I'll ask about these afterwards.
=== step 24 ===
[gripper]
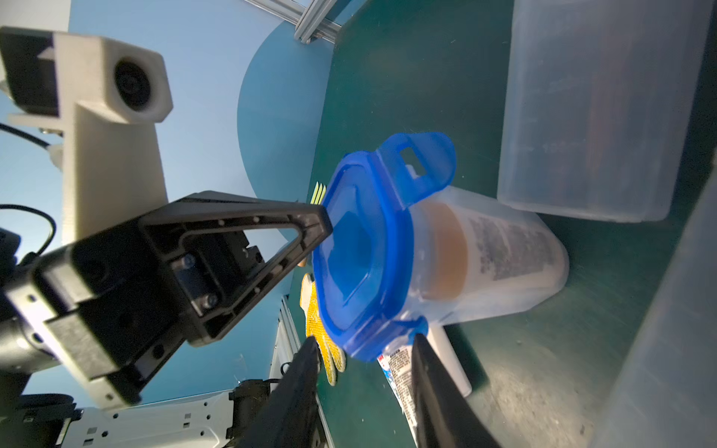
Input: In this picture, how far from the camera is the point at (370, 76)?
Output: 446 mm
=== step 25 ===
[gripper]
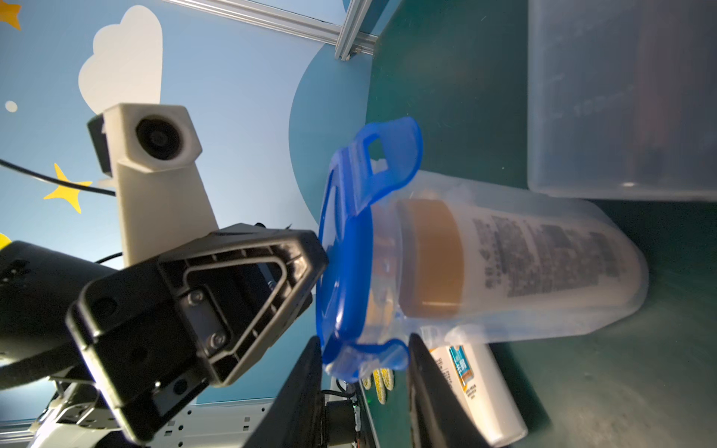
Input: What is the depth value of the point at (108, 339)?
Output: 102 mm
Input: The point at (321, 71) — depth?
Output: 658 mm
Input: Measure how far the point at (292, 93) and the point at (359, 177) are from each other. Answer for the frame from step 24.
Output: 622 mm
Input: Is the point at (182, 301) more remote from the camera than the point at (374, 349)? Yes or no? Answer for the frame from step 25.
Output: Yes
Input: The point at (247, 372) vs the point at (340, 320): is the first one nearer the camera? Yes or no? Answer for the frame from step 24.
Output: No
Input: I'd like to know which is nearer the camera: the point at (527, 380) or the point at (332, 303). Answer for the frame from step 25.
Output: The point at (332, 303)
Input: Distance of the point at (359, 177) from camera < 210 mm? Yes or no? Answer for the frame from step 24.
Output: Yes
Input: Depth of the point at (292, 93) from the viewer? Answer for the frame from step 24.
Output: 654 mm
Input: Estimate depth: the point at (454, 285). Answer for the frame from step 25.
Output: 91 mm
